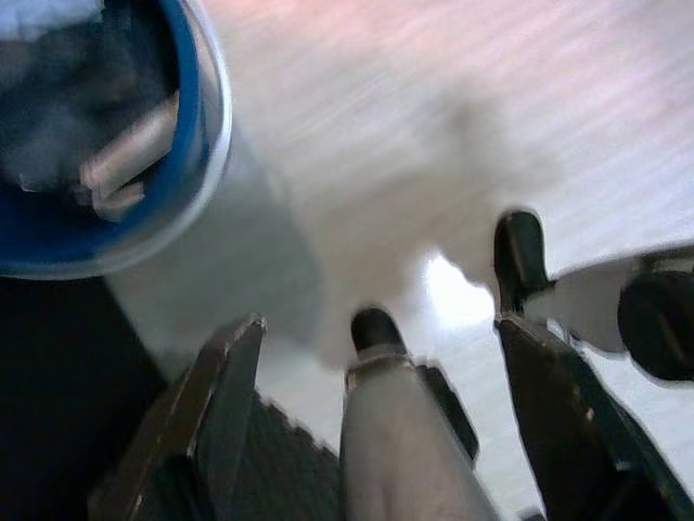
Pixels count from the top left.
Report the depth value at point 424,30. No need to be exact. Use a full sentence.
Point 424,30 sits 60cm from the camera.
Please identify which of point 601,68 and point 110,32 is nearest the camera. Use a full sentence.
The nearer to the camera, of point 601,68 and point 110,32, is point 110,32.
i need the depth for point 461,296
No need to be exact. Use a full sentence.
The camera sees point 461,296 at a depth of 64cm.
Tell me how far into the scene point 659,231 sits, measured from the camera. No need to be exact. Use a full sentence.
Point 659,231 lies at roughly 61cm from the camera.
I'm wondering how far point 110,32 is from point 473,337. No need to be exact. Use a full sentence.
Point 473,337 and point 110,32 are 58cm apart.
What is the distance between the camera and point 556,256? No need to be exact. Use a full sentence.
In this image, the depth of point 556,256 is roughly 62cm.
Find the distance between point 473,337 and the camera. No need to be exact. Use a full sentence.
The estimated depth of point 473,337 from the camera is 65cm.
